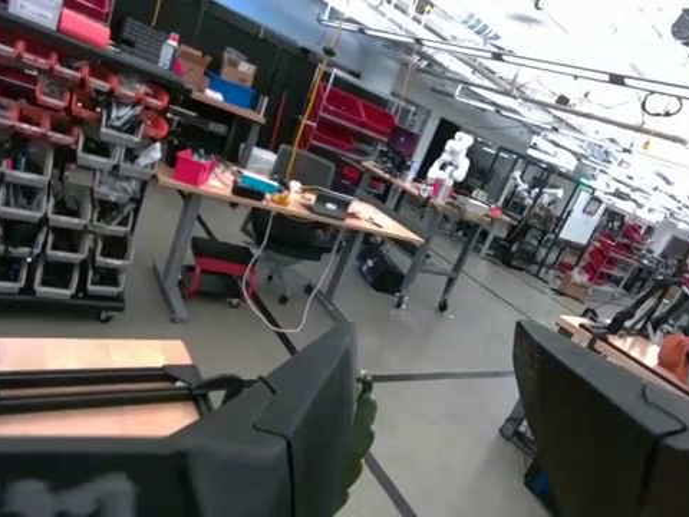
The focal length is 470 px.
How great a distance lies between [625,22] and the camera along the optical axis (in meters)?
4.037

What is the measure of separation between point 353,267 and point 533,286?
308.0 centimetres

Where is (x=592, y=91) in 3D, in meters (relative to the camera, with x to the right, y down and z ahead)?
(2.840, -1.919, 5.043)

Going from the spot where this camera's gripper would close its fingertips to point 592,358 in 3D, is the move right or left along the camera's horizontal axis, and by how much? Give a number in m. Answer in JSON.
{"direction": "right", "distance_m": 0.022}

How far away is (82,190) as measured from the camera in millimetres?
2165

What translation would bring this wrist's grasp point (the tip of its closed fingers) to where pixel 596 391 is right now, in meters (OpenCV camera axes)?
(0.017, 0.001, -0.041)

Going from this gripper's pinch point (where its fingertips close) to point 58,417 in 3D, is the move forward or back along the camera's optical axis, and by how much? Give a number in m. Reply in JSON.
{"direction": "forward", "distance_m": 0.605}

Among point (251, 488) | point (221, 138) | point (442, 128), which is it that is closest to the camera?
point (251, 488)

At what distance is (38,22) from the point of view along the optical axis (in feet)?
6.034

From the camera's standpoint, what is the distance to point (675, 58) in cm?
389.7

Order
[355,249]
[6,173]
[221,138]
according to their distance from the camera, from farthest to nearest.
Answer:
[221,138], [355,249], [6,173]

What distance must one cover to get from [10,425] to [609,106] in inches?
229.71

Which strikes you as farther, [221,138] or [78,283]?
[221,138]

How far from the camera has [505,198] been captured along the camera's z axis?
5.938 metres

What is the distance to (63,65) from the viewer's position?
1918mm

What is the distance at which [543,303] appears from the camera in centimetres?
559.5

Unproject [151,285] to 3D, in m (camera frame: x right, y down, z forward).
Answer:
(-1.131, 0.158, 2.860)

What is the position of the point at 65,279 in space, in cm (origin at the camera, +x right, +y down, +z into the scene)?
(-126.5, 9.5, 223.8)

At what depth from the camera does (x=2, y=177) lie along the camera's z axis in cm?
194.5

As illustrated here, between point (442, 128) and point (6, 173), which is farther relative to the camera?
point (442, 128)

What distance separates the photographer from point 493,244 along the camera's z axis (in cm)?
651.6

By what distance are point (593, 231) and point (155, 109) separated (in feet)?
17.208

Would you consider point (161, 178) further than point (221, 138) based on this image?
No

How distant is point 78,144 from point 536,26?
457.5 centimetres

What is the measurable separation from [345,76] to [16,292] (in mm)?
4378

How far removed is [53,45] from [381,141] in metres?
4.149

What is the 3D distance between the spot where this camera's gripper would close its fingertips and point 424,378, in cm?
303.4
